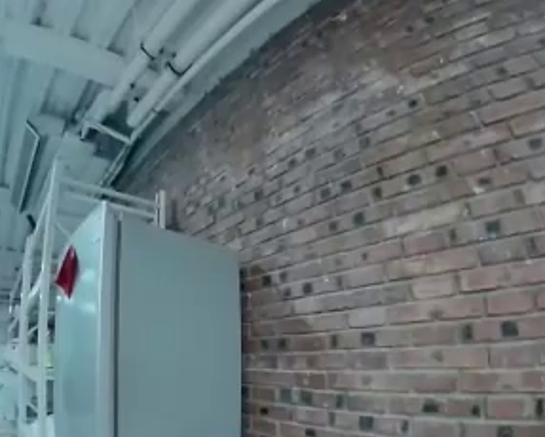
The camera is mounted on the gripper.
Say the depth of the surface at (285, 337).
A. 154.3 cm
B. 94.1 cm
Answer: B
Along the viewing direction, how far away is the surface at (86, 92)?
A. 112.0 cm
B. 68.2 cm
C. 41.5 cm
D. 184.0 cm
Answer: D
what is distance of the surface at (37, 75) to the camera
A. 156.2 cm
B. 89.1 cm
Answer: A
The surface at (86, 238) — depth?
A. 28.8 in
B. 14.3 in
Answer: A
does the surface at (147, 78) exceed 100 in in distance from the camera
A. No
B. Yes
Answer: A
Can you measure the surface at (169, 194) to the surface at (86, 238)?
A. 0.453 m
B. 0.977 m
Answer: B
